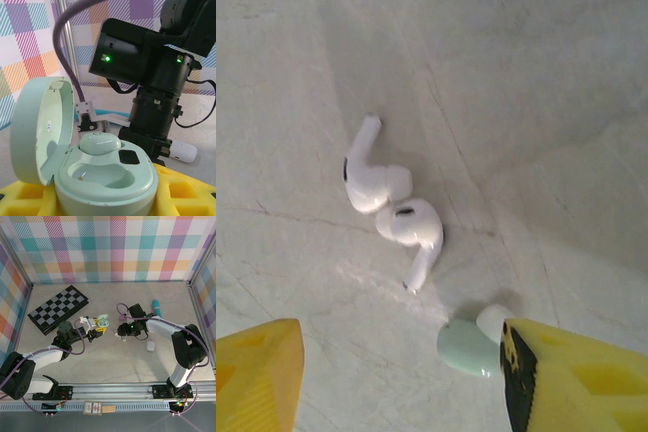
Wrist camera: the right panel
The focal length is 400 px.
Prompt: tool tip to the loose pale green earbud located at [466, 347], distance please
Response: 4.9 cm.

